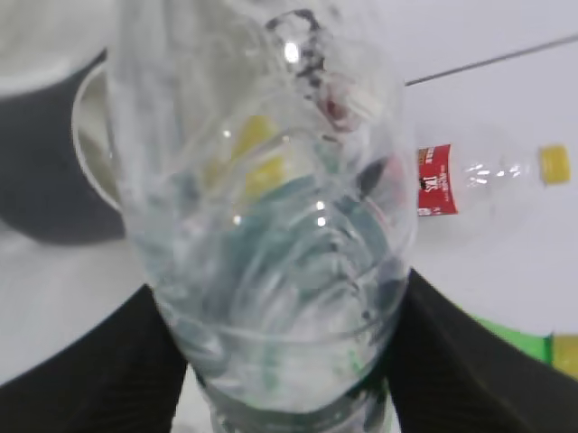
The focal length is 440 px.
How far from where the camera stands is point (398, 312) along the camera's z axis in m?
0.096

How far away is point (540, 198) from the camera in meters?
0.430

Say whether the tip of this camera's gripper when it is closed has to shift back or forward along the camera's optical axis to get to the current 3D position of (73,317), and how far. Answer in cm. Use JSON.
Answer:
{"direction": "forward", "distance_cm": 12.6}

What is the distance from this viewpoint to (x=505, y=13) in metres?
0.451

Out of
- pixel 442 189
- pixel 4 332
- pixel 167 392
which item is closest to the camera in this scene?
pixel 167 392

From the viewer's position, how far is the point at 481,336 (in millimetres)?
82

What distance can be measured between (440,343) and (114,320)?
0.060 metres

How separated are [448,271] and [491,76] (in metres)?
0.209

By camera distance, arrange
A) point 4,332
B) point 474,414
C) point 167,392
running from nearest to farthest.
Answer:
point 474,414, point 167,392, point 4,332

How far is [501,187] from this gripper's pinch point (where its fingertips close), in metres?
0.375

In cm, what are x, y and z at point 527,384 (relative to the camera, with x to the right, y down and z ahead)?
(3.5, 2.7, 6.6)

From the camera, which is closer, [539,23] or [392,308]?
[392,308]

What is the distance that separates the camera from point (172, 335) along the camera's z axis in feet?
0.296

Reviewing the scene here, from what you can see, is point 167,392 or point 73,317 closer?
point 167,392

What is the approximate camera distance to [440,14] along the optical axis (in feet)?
1.567

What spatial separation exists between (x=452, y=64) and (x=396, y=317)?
445mm

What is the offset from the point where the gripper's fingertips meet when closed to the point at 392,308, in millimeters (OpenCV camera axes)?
(24, -1, -22)

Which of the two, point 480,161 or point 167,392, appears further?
point 480,161

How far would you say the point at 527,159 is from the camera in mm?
415

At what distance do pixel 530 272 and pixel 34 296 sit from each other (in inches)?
16.54

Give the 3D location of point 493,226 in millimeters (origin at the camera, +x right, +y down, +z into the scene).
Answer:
(204, 27, 450)

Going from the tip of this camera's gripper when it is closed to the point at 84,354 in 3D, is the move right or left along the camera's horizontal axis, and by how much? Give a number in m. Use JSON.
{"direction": "left", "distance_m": 0.033}

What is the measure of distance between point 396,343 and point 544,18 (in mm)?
460

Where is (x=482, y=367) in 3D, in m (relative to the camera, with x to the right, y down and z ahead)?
(0.031, 0.027, 0.071)

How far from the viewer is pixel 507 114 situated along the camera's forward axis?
461 mm

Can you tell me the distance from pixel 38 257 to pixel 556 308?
1.419 ft

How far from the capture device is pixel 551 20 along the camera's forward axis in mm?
437
